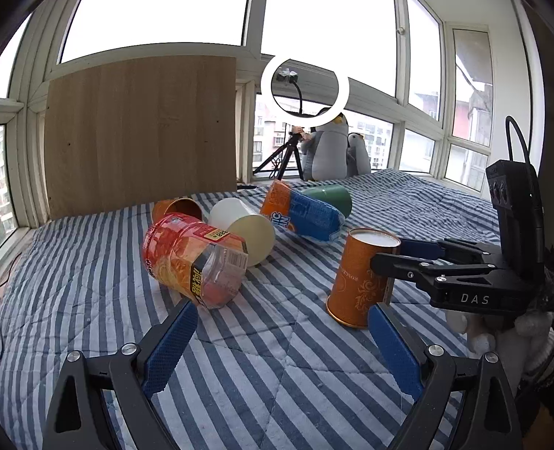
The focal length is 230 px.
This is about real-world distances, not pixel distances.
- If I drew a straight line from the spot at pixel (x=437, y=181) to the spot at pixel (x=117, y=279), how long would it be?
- I'd say 193.5 centimeters.
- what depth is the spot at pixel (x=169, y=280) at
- 20.2 centimeters, roughly.
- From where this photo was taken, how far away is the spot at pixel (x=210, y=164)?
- About 57.6 centimeters from the camera.
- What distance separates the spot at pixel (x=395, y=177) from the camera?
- Roughly 82.9 centimeters.
